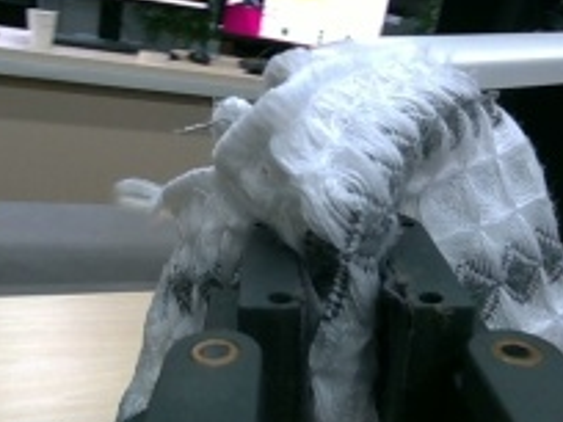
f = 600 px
1. Check which of the spot at (310, 15) and the spot at (456, 6) is farther from the camera.
The spot at (310, 15)
2. Please report the distance between the lens and the spot at (136, 73). A rough figure will do.
1.6 metres
3. How far into the scene is the spot at (384, 100), counting from the camera? A rough figure will do.
0.1 metres
4. Less than 1.1 metres between the lens and the spot at (144, 244)? (yes/no)
No
5. What's the distance to the spot at (484, 20) from the camera position? A rough figure will do.
1.6 metres
6. Depth reading at the spot at (95, 26)? A rough figure will do.
2.1 metres
7. What's the length of the vector from the spot at (95, 26) to the spot at (310, 15)? A rough figure will do.
0.8 metres
8. Give an estimate of the distance between the spot at (136, 73) and the spot at (384, 100). A rough figure will do.
1.6 metres
